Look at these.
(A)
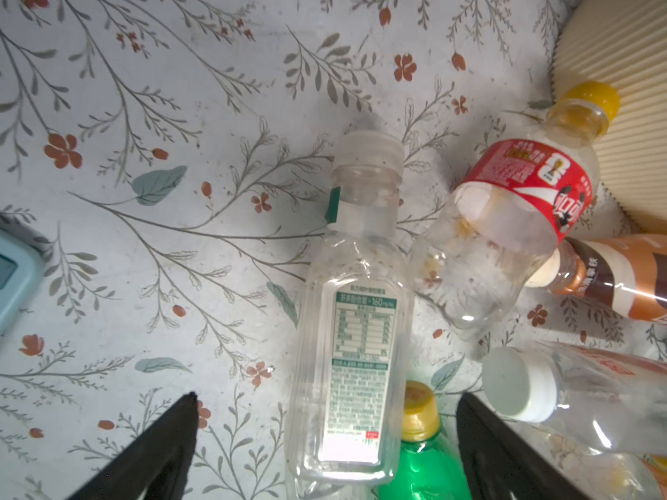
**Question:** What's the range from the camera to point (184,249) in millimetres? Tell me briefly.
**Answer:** 167 mm or so.

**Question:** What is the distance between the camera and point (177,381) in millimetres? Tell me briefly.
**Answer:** Its depth is about 173 mm.

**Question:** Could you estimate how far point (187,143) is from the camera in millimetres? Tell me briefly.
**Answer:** Point (187,143) sits about 163 mm away.

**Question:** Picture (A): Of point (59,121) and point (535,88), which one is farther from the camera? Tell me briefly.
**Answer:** Farther: point (535,88)

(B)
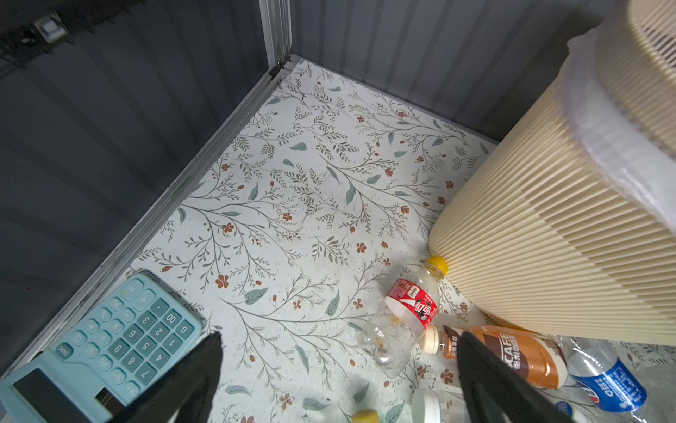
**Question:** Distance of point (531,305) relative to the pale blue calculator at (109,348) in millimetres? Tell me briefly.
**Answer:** ~486 mm

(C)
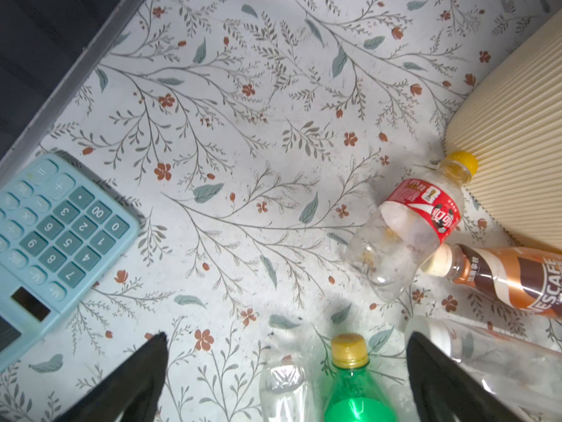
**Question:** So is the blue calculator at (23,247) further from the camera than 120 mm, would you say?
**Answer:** Yes

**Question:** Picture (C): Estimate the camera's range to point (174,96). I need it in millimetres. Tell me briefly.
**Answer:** The depth is 270 mm.

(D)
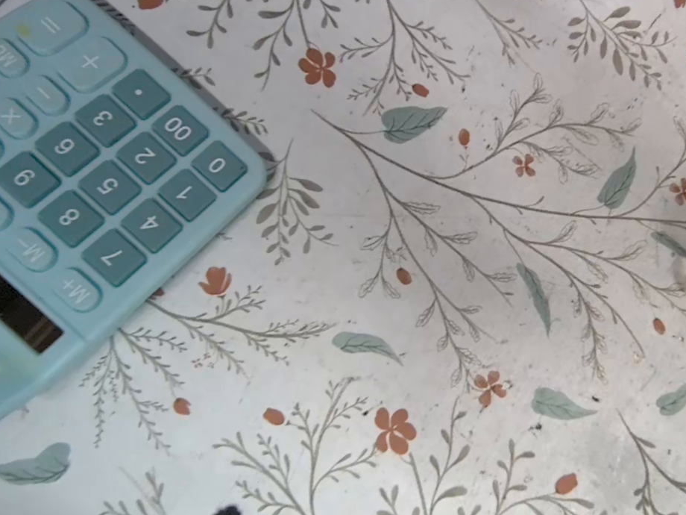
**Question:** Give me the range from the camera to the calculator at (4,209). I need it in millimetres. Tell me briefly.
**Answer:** It's 231 mm away.

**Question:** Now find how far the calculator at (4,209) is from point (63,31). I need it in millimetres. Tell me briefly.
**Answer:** ~74 mm

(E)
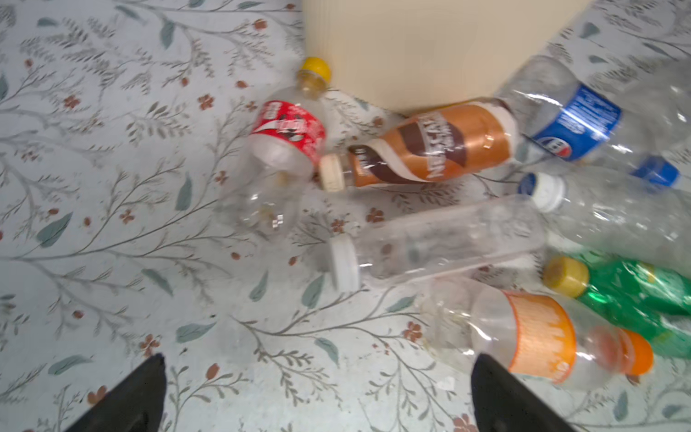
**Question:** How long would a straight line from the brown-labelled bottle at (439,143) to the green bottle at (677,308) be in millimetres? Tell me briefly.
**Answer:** Close to 228 mm.

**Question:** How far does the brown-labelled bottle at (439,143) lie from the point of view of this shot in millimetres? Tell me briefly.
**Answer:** Depth: 253 mm.

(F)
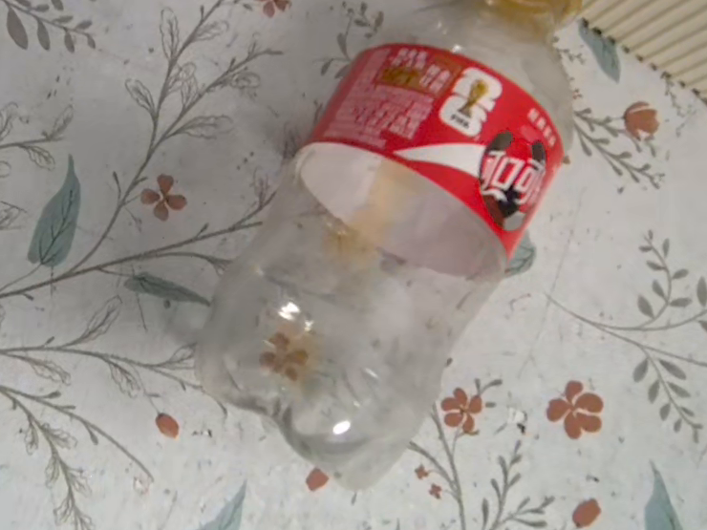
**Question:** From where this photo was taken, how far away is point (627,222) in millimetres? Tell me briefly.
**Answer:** The depth is 251 mm.

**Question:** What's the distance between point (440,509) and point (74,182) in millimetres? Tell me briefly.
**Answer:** roughly 151 mm

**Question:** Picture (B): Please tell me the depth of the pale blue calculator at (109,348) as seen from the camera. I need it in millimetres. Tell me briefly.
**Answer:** It's 269 mm away.

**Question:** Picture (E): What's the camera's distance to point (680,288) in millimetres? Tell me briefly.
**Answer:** 278 mm from the camera.

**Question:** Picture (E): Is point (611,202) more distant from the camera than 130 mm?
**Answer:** Yes

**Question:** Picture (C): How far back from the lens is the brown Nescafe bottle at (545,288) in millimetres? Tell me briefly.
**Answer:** Somewhere near 205 mm.

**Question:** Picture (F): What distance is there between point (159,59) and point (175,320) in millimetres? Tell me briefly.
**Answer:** 83 mm

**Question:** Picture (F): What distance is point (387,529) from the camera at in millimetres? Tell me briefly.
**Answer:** The camera is 216 mm from point (387,529).

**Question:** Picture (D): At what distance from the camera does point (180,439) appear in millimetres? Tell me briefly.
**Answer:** The depth is 234 mm.

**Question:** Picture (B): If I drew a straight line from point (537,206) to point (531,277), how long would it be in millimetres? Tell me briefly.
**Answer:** My estimate is 90 mm.

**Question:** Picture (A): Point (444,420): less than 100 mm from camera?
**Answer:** No

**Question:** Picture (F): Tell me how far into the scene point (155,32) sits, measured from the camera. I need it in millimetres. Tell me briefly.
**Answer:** It's roughly 210 mm from the lens.

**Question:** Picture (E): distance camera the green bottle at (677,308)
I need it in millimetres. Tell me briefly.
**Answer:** That's 278 mm.

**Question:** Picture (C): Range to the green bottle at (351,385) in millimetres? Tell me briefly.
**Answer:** Looks like 199 mm.

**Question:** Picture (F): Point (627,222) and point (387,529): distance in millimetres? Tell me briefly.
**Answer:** Estimated: 123 mm.

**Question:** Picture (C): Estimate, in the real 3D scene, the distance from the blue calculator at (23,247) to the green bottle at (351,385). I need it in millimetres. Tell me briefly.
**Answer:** I get 303 mm.

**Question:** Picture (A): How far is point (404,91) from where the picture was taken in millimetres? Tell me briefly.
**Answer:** Approximately 186 mm.

